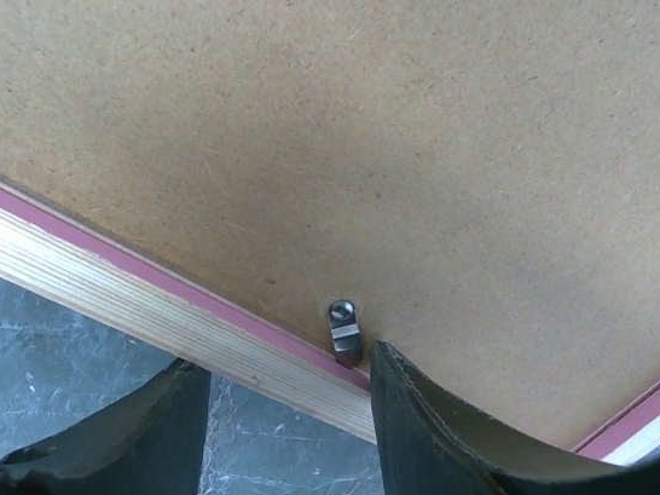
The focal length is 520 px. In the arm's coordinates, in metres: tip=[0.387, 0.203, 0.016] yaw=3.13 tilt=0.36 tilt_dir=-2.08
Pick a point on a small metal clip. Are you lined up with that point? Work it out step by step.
Small metal clip: pixel (347, 341)
Going straight down, the gripper lands at: (289, 352)
Offset right in the picture ≈ 0.017 m
Offset up in the picture ≈ 0.001 m
Picture right, in the arm's axes = (cos(yaw), sin(yaw)) = (cos(3.13), sin(3.13)) = (-1.000, 0.012)
Picture up, in the arm's axes = (-sin(yaw), cos(yaw)) = (-0.012, -1.000)
Move = offset right * picture right + offset up * picture up = 0.017 * (-1.000, 0.012) + 0.001 * (-0.012, -1.000) = (-0.017, -0.001) m
Target = tip + move = (0.387, 0.203) + (-0.017, -0.001) = (0.370, 0.202) m
Distance to move = sqrt((-0.017)^2 + (-0.001)^2) = 0.017 m
Lined up (within 0.02 m)? 0.017 < 0.02, so yes
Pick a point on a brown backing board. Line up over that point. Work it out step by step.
Brown backing board: pixel (504, 168)
Going straight down, the gripper lands at: (289, 352)
Offset right in the picture ≈ 0.055 m
Offset up in the picture ≈ 0.050 m
Picture right, in the arm's axes = (cos(yaw), sin(yaw)) = (cos(3.13), sin(3.13)) = (-1.000, 0.012)
Picture up, in the arm's axes = (-sin(yaw), cos(yaw)) = (-0.012, -1.000)
Move = offset right * picture right + offset up * picture up = 0.055 * (-1.000, 0.012) + 0.050 * (-0.012, -1.000) = (-0.056, -0.049) m
Target = tip + move = (0.387, 0.203) + (-0.056, -0.049) = (0.331, 0.154) m
Distance to move = sqrt((-0.056)^2 + (-0.049)^2) = 0.074 m
Lined up to begin with (within 0.02 m)? 0.074 >= 0.02, so no
